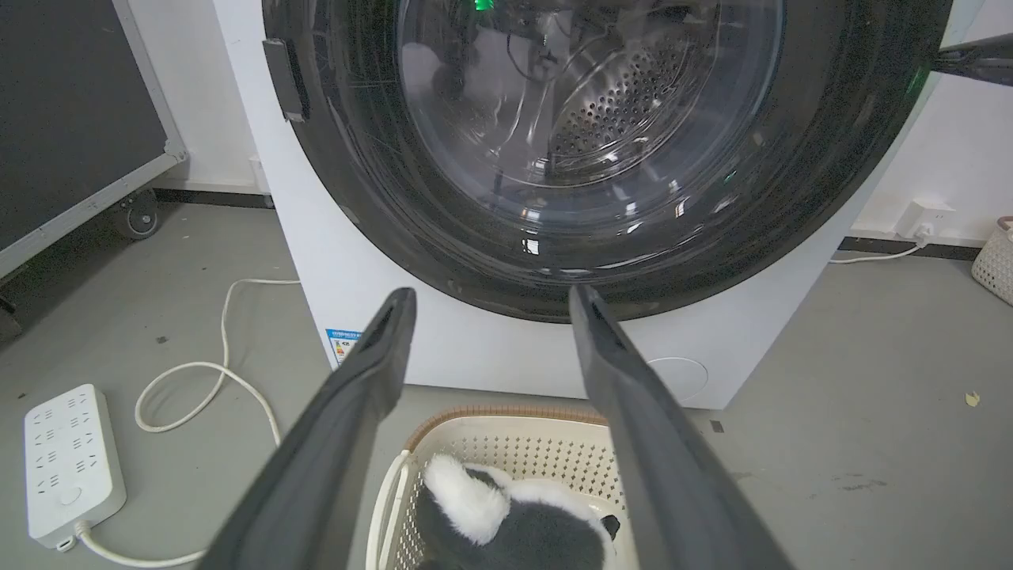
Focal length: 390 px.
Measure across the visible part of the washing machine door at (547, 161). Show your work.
Real size ≈ 46.4 cm
Edge pixels: (310, 161), (877, 161)
Size in pixels = 877 − 310 = 567 px
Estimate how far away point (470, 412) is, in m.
0.429
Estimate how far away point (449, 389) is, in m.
0.612
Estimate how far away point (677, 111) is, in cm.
35.7
